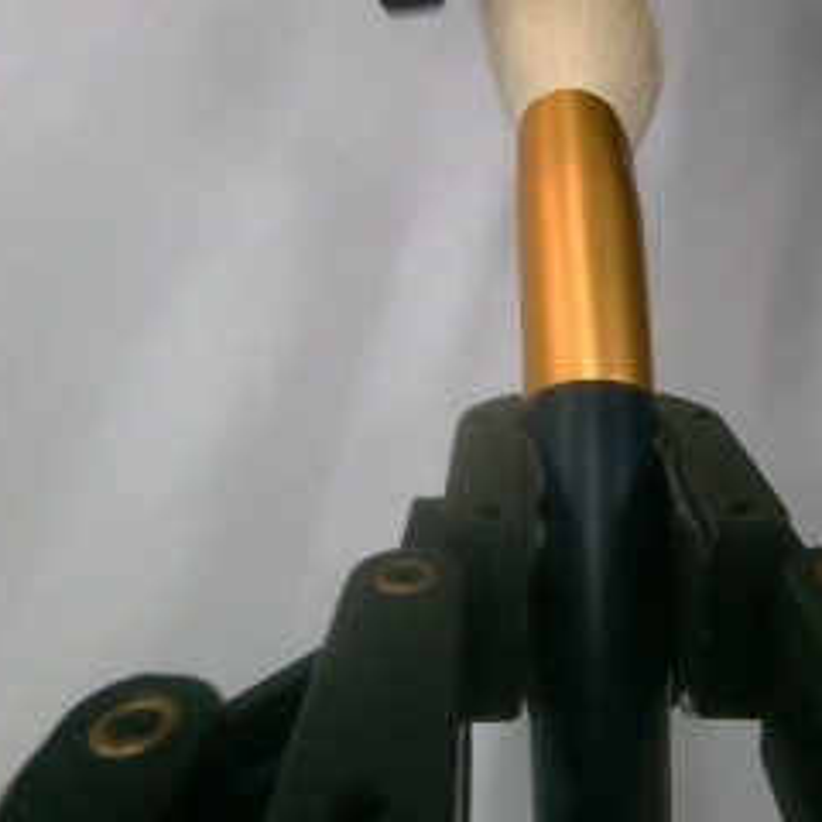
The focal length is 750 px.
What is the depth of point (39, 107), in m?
0.204
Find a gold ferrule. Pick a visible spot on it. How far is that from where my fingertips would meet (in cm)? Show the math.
Where the fingertips would meet: at (578, 460), depth ~ 11.4 cm
Gold ferrule: at (580, 238), depth ~ 8.9 cm
Ahead = object depth - fingertip depth = 8.9 - 11.4 = -2.5 cm
Right of the fingertips ~ -0.2 cm
Down from the fingertips ~ -2.8 cm
Total distance = sqrt(ahead**2 + right**2 + down**2) = sqrt((-2.5)**2 + (-0.2)**2 + (-2.8)**2) = 3.8 cm
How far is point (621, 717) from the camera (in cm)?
7.6
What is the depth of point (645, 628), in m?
0.078
